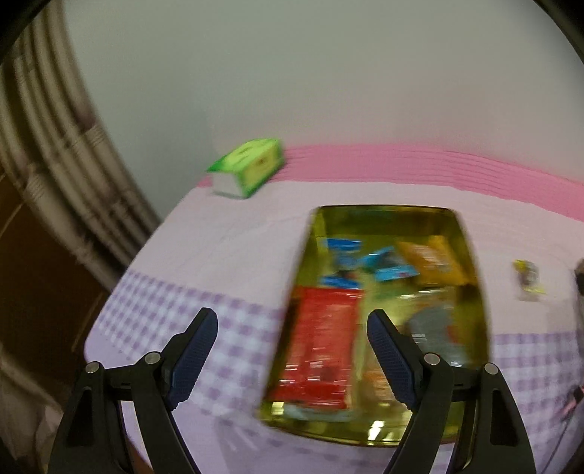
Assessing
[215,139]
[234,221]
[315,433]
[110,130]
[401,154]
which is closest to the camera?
[315,433]

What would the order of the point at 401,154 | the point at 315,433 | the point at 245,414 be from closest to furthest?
1. the point at 315,433
2. the point at 245,414
3. the point at 401,154

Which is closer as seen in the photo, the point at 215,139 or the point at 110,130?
the point at 215,139

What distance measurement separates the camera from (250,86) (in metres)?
0.433

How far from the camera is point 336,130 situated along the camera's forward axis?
0.457m

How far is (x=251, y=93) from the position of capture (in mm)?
446

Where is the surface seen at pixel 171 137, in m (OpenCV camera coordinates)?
(-0.371, -0.313, 0.598)

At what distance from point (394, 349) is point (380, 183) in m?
0.326

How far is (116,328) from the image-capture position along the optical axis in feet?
0.857

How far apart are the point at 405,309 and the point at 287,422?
0.477 ft

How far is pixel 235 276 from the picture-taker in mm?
283

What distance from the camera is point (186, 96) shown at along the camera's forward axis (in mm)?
483

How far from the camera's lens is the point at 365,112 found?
15.95 inches

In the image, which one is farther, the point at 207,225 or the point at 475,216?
the point at 207,225

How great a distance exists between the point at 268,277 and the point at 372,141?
1.209 ft

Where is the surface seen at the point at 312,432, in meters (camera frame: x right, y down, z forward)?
(0.017, 0.160, 0.138)

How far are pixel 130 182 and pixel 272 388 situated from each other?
1.006 m

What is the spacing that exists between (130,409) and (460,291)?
0.407 meters

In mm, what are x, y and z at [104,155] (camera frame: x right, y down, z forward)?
(-747, -339, 650)

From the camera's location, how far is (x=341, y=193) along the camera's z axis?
35.8 cm

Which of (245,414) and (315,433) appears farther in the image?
(245,414)

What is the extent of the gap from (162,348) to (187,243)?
0.604 feet

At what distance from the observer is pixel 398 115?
383 mm
